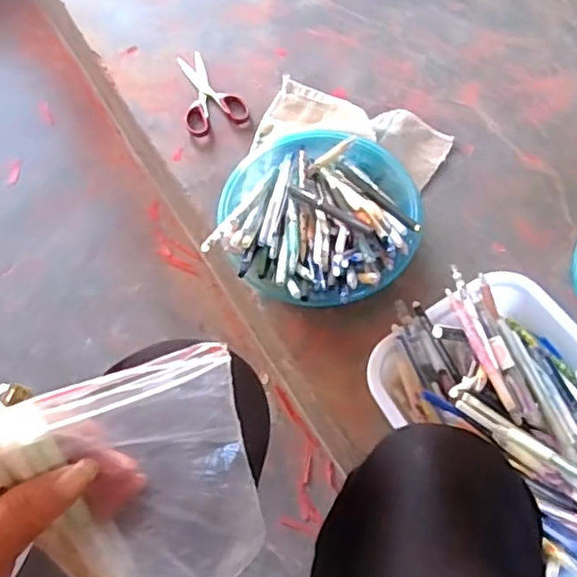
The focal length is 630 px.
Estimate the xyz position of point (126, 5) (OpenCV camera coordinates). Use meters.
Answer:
(-0.249, -0.437, 0.967)

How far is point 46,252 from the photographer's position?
1008mm

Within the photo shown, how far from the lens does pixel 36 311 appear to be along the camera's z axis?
994 millimetres

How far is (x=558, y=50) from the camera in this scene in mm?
882

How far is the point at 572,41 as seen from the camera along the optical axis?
0.887 metres

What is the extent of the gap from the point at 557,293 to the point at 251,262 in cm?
36.9

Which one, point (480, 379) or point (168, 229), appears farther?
point (168, 229)

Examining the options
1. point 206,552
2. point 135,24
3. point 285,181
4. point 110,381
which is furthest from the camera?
point 135,24

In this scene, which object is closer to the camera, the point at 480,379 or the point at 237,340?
the point at 480,379

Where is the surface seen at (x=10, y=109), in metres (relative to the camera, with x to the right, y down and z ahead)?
(-0.478, -0.309, 1.096)

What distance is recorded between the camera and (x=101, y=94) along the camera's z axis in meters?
1.107

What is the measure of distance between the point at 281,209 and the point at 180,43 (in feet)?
1.255

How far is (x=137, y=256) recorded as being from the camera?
3.331 ft

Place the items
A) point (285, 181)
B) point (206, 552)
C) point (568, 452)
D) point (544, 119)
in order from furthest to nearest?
point (544, 119), point (285, 181), point (568, 452), point (206, 552)

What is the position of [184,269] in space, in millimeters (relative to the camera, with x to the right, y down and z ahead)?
(-161, -30, 987)

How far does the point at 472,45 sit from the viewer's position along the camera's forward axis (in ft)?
2.918

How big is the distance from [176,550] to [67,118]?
3.042 ft

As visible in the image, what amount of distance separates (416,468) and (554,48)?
72.0 centimetres

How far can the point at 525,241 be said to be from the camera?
0.762m

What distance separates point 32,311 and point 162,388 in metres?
0.803

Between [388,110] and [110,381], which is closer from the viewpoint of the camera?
[110,381]

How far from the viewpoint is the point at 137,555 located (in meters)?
0.331

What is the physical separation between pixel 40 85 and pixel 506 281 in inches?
35.05
